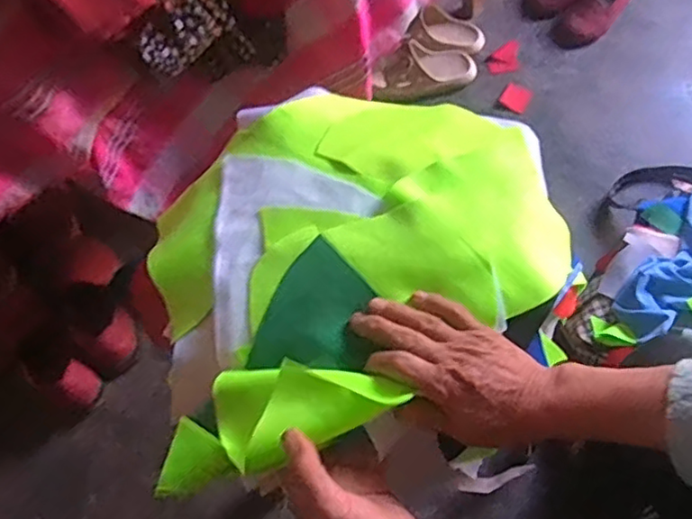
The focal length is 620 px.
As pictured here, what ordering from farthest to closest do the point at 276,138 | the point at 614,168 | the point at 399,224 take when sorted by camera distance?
the point at 614,168 → the point at 276,138 → the point at 399,224

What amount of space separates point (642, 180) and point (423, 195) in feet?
2.290

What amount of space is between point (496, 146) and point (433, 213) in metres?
0.101

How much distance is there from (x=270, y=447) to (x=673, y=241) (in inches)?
29.94

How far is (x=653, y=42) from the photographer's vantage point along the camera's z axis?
126.1cm

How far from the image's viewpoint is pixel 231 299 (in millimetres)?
495

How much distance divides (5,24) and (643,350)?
81.8 centimetres

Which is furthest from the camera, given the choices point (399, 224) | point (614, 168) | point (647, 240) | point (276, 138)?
point (614, 168)

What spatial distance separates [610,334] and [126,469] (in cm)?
70.6

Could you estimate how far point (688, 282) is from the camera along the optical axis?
84.9 cm

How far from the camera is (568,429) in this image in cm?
41.3

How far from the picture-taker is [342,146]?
55.5cm

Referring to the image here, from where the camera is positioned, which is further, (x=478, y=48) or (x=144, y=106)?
(x=478, y=48)

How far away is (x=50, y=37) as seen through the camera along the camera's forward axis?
0.632 metres

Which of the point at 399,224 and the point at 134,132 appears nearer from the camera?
the point at 399,224

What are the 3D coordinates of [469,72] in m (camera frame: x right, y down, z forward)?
(0.243, -0.361, 1.188)

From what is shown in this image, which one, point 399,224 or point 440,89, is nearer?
point 399,224

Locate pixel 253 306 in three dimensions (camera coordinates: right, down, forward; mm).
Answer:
(-66, 36, 492)

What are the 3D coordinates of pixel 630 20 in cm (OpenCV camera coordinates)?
(61.7, -52.1, 127.5)

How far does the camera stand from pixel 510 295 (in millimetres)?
493

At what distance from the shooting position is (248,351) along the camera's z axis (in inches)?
19.11

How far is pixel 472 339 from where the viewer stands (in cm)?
45.7

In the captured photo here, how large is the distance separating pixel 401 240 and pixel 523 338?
0.130 m
